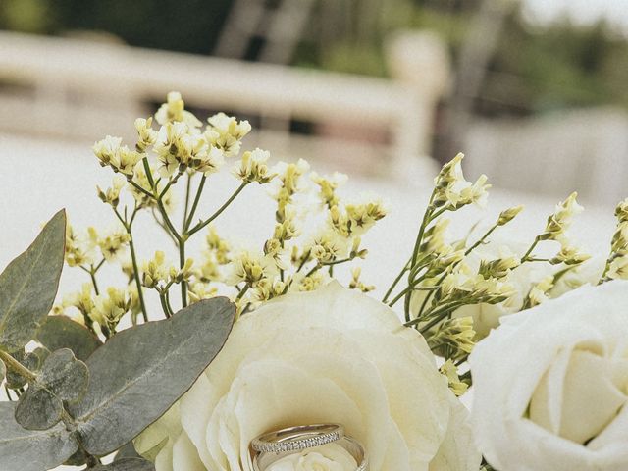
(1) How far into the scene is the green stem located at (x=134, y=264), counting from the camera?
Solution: The camera is 29.9 cm from the green stem located at (x=134, y=264).
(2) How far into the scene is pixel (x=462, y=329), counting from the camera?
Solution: The camera is 29.2 cm from pixel (x=462, y=329).
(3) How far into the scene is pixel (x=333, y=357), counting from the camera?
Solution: The camera is 26.8 cm from pixel (x=333, y=357).
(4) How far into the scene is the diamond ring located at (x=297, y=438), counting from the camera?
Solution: The camera is 27.8 cm from the diamond ring located at (x=297, y=438).
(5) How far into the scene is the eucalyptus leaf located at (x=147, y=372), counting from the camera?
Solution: The camera is 26.7 cm from the eucalyptus leaf located at (x=147, y=372).
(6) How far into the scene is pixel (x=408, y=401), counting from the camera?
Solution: The camera is 26.9 cm from pixel (x=408, y=401).
